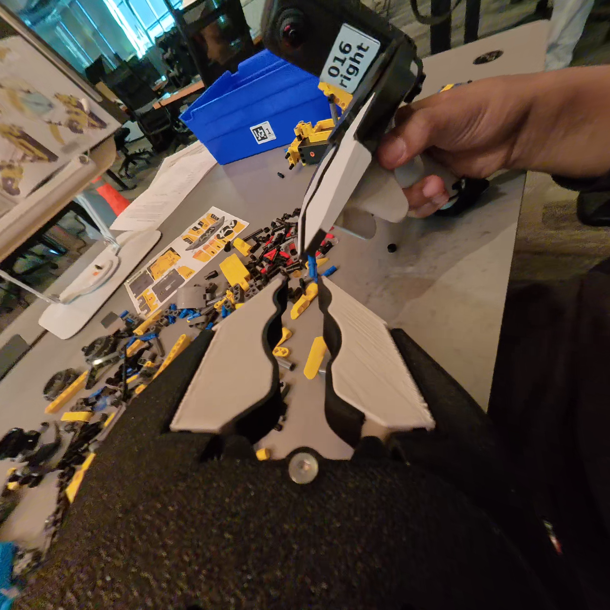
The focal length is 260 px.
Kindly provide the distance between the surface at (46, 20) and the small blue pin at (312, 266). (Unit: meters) Roughly 7.669 meters in a straight line.
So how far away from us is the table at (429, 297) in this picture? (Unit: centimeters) About 19.3 centimeters.
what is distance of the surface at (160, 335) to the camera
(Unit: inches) I'd estimate 11.6 inches.
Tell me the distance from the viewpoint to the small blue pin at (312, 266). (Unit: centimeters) I'd say 16.0 centimeters.
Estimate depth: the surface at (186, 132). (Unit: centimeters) The depth is 362.9 centimeters.
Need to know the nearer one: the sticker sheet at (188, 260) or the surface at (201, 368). The surface at (201, 368) is closer to the camera.
